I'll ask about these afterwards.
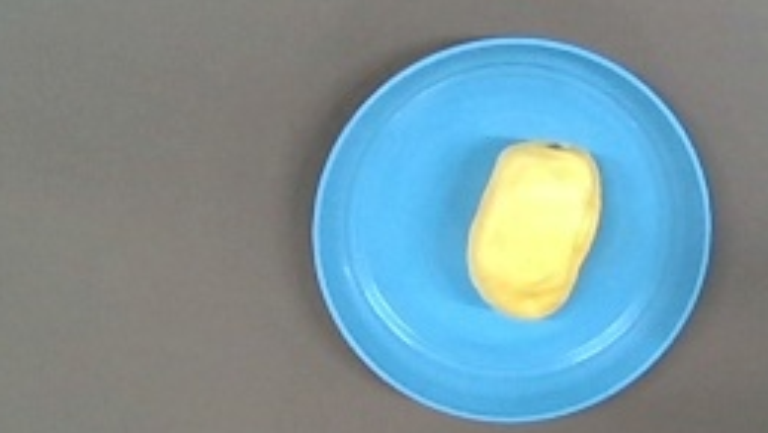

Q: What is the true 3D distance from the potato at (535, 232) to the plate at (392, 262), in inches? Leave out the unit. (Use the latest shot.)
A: 3.3
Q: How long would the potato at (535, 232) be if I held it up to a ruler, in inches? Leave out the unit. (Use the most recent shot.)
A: 3.4
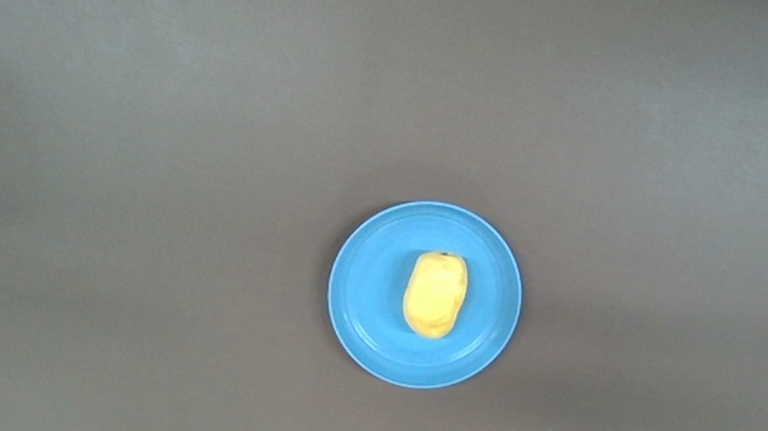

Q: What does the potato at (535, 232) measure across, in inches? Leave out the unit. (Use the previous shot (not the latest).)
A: 2.2
